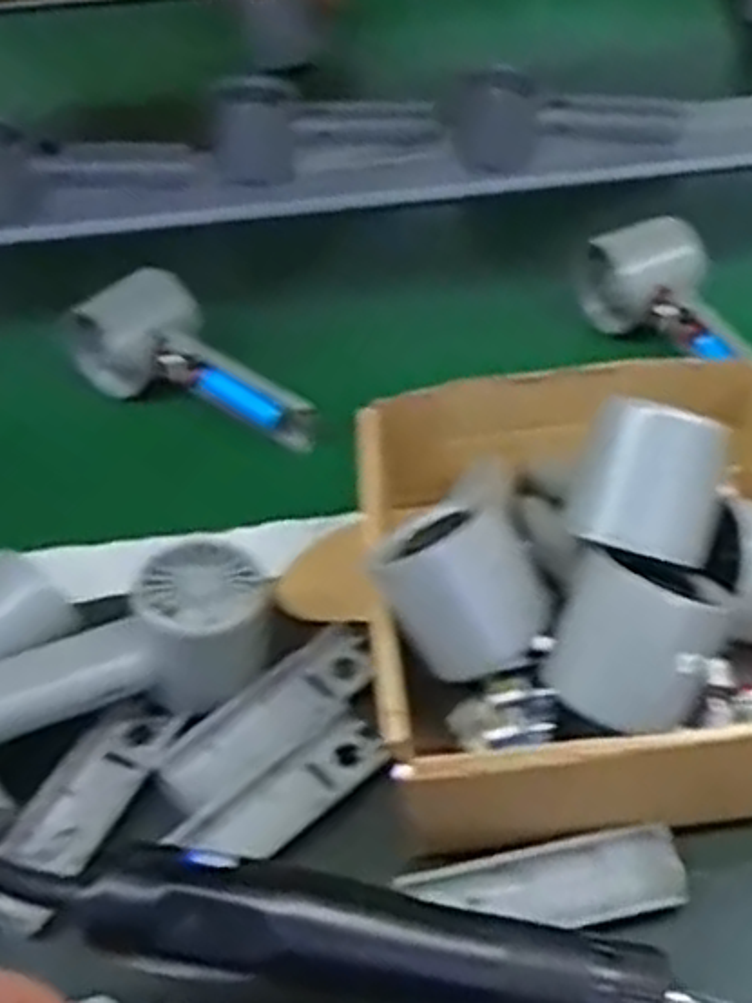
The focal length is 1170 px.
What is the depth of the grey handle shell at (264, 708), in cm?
50.5
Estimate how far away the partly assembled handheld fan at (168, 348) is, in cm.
66.1
